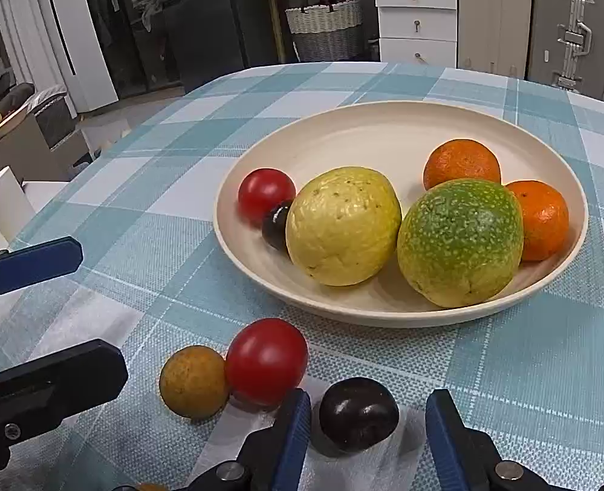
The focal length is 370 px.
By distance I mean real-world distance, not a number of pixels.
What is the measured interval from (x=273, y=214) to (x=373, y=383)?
0.098m

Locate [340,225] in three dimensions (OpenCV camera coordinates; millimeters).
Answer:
(14, -7, 135)

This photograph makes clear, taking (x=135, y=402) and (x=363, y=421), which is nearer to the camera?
(x=363, y=421)

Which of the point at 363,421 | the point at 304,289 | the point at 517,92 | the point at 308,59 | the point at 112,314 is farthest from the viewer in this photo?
the point at 308,59

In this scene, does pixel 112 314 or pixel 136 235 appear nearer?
pixel 112 314

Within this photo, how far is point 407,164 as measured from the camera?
22.9 cm

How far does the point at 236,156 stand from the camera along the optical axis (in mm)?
296

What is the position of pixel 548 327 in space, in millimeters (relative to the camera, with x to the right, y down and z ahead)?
(104, 32, 129)

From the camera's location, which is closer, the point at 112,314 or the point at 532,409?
the point at 532,409

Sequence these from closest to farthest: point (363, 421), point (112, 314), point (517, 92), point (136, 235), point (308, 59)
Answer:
1. point (363, 421)
2. point (112, 314)
3. point (136, 235)
4. point (517, 92)
5. point (308, 59)

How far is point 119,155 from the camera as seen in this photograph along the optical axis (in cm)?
38.2

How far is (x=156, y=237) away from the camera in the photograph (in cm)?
23.5

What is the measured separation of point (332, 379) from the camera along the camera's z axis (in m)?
0.135

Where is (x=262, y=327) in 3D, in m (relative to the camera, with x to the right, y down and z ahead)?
(-0.015, 0.029, 0.130)

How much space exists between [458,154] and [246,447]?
0.157 m

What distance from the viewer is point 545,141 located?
245mm

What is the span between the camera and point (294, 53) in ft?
6.148

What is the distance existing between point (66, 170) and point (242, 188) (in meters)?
1.649

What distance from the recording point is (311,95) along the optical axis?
0.376m

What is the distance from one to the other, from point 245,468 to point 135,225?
222 millimetres

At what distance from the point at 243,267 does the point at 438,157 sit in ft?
0.354

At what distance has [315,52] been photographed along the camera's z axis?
1611 millimetres

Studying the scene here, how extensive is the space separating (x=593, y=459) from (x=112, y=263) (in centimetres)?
27.9
